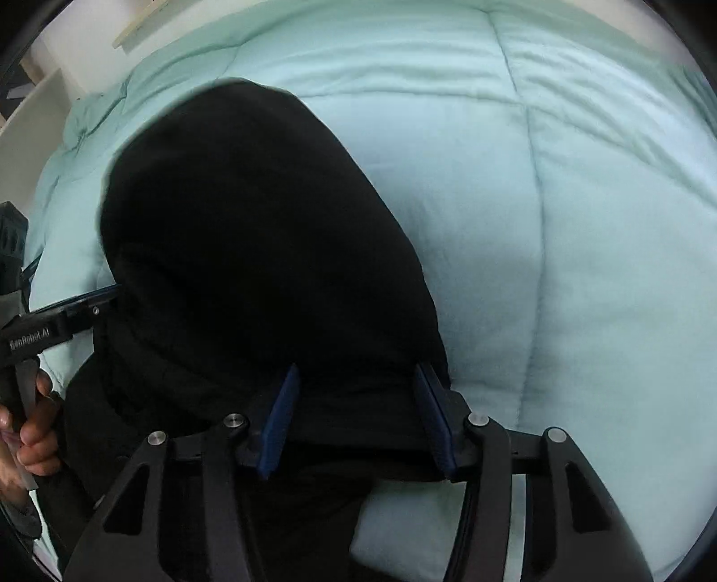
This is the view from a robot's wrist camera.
Query: What distance is the spot at pixel column 293, row 335 from the camera at?
(1) 21.7cm
(2) 10.2cm
(3) 14.8cm
(4) 31.6cm
Result: (2) 10.2cm
Query: Estimate depth: the spot at pixel column 414, row 217.
(1) 4.5cm
(2) 7.3cm
(3) 19.2cm
(4) 11.8cm
Result: (4) 11.8cm
Query: camera to the spot at pixel column 319, row 177 distance pls
(1) 20.1cm
(2) 9.3cm
(3) 94.0cm
(4) 43.4cm
Result: (2) 9.3cm
Query: How far does the spot at pixel column 414, row 217 sit from the spot at pixel column 548, row 97?
(1) 3.8cm
(2) 17.1cm
(3) 8.0cm
Result: (2) 17.1cm
Query: Checking: how far is the spot at pixel column 232, row 380 from my camera right now?
(1) 10.1cm
(2) 4.8cm
(3) 1.1cm
(4) 2.3cm
Result: (1) 10.1cm
Query: How far would I have to move to get from the spot at pixel column 293, row 335 to the spot at pixel column 232, row 380 in a straight line?
(1) 1.2cm
(2) 3.3cm
(3) 2.0cm
Result: (2) 3.3cm
Query: What's the range from the camera to the spot at pixel column 186, row 316?
(1) 10.3cm
(2) 6.8cm
Result: (1) 10.3cm
